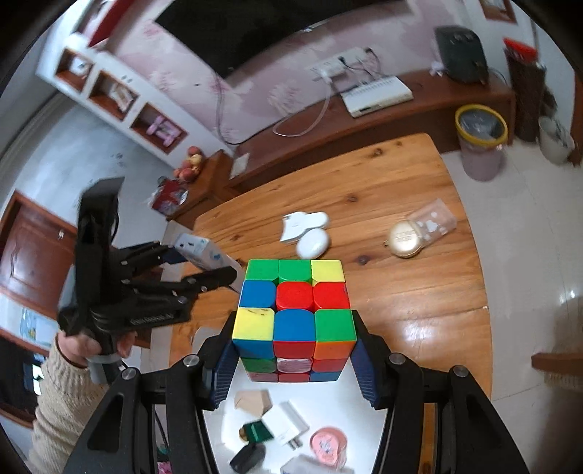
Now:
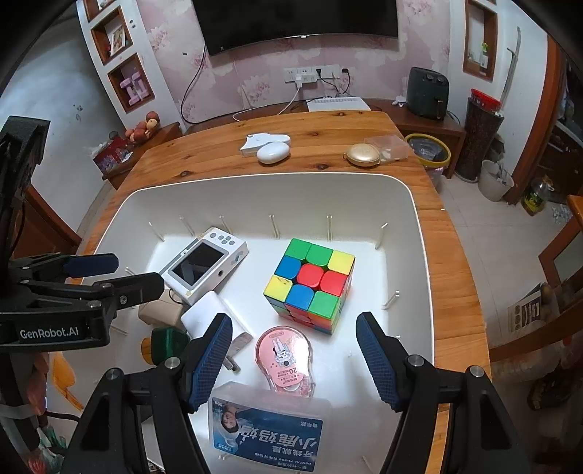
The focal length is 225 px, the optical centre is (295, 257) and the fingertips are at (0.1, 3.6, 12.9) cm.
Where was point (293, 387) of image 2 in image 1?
[331, 463]
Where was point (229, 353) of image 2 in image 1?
[295, 437]
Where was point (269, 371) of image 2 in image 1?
[317, 453]
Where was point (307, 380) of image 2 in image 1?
[340, 459]
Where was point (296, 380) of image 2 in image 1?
[332, 460]
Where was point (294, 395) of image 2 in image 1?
[331, 466]
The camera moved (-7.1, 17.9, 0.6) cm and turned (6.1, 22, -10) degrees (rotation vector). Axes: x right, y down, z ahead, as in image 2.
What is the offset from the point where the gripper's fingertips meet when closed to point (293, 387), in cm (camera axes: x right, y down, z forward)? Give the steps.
In image 1: (331, 463)
Lens distortion: too large to triangulate
Depth by eye ~ 15.4 cm
Right of the camera ~ -0.1 cm
Down from the camera ~ 10.1 cm
From the fingertips = (right, down, depth) - fingertips = (-0.1, 10.1, 15.4) - (0.1, 3.6, 12.9) = (-0.2, 6.5, 2.5) cm
Is that point where the fingertips would close? no
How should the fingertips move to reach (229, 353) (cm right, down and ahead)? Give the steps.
In image 1: (295, 437)
Lens distortion: too large to triangulate
Depth by eye ~ 18.3 cm
Right of the camera ~ -5.9 cm
Down from the camera ~ 8.6 cm
From the fingertips = (right, down, depth) - fingertips = (-5.9, 8.6, 18.3) - (0.1, 3.6, 12.9) = (-6.0, 5.0, 5.4) cm
Is that point where the fingertips would close? no
